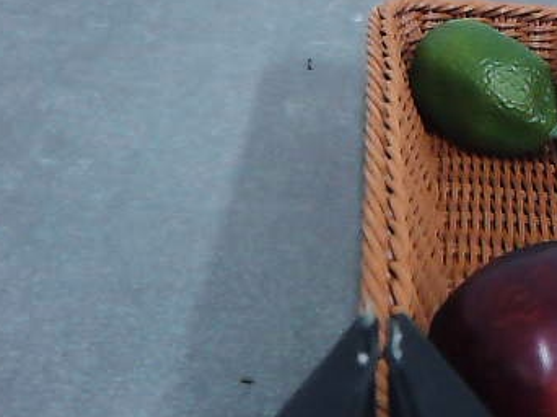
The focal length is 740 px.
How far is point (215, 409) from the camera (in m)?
0.247
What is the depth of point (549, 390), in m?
0.193
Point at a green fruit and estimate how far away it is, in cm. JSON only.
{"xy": [482, 88], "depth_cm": 34.8}
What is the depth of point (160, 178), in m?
0.351
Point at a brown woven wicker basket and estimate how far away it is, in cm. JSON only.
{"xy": [445, 209], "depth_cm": 33.5}
